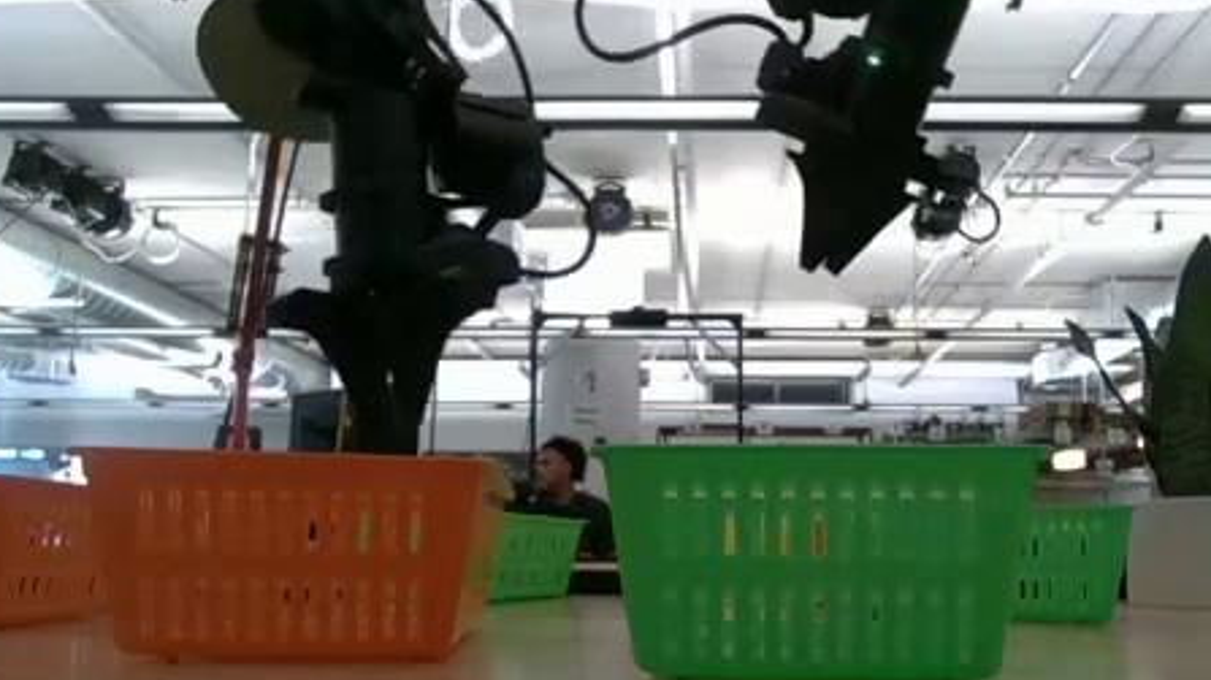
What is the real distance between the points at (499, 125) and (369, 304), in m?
0.146
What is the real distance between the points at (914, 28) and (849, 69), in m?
0.048
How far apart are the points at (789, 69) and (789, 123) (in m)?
0.079
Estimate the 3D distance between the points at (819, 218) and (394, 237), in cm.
26.8
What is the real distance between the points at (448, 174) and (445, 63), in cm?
6.7
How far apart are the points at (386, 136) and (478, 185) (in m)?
0.066
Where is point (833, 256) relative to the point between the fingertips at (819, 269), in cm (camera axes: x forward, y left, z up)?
0.7, -1.1, 1.1
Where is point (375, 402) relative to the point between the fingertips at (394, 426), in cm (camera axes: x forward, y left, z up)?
1.1, 1.6, 1.6
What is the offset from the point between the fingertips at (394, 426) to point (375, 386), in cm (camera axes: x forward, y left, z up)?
1.4, 1.7, 2.6
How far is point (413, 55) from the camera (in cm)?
54.0
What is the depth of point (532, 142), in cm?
59.2
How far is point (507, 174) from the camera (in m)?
0.586
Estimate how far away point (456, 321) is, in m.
0.545
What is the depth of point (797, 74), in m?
0.570
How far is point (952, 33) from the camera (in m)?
0.542
